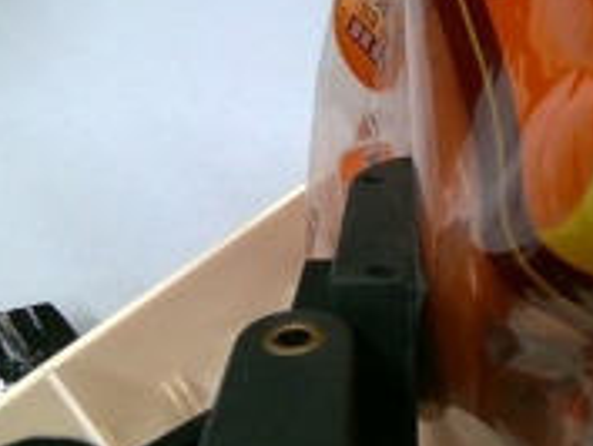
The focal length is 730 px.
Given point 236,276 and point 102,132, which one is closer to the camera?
point 236,276

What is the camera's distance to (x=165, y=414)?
0.239 meters

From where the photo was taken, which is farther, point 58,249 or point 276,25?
point 276,25

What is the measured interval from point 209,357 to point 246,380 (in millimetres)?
173

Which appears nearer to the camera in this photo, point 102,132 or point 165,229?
point 165,229

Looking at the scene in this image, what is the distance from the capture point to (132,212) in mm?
310

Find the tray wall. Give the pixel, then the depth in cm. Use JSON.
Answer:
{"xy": [152, 347], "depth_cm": 22.4}

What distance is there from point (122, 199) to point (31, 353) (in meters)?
0.077

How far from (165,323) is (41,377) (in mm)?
34

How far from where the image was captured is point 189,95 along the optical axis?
34.9 cm

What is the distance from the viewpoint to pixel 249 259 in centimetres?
22.9

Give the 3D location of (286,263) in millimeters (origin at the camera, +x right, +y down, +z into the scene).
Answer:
(-2, 13, 239)

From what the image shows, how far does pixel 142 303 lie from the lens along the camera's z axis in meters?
0.214

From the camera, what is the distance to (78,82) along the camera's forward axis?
36.6cm

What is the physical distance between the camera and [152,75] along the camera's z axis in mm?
362

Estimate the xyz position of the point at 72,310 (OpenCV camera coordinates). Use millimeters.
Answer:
(-79, 31, 285)

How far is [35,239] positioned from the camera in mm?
309
